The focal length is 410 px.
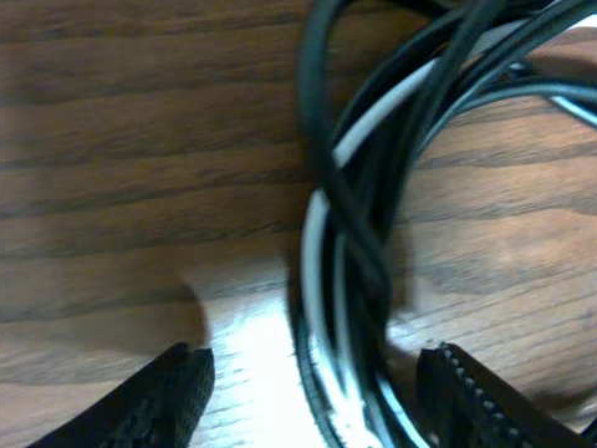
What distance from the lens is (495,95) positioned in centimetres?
8.8

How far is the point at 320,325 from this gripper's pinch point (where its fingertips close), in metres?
0.01

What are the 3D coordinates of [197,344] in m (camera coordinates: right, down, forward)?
(-0.025, 0.030, 0.102)

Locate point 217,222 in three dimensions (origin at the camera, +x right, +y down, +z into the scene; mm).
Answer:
(-19, 0, 94)

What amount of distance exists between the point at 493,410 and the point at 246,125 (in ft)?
0.24

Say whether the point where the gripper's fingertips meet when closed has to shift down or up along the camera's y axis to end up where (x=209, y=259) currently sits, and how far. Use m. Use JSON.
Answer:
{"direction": "up", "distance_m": 0.026}

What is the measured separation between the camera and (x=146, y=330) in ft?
0.32

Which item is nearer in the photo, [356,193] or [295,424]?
[356,193]

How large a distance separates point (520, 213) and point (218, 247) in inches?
3.07

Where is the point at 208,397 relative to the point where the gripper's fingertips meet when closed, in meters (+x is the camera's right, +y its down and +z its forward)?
(-0.026, 0.011, 0.009)

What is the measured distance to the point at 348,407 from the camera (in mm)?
100

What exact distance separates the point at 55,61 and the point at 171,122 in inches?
0.93

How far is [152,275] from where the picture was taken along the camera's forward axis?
9.5 cm

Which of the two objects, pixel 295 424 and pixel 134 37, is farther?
pixel 295 424

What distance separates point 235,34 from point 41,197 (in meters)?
0.05

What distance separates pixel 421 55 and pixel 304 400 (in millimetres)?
91

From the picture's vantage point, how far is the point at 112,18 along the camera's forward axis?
79 millimetres

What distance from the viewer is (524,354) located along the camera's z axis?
4.62 inches

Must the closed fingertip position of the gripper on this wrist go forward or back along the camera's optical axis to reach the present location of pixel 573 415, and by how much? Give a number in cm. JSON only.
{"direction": "forward", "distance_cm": 3.3}

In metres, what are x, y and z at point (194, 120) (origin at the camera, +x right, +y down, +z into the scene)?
(-0.022, -0.022, 0.087)

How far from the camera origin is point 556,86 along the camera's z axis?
0.295 feet

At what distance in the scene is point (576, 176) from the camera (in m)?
0.10

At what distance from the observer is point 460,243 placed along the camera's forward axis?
0.340 feet

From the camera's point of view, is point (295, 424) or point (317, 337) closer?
point (317, 337)

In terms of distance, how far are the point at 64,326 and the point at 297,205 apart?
6.1cm
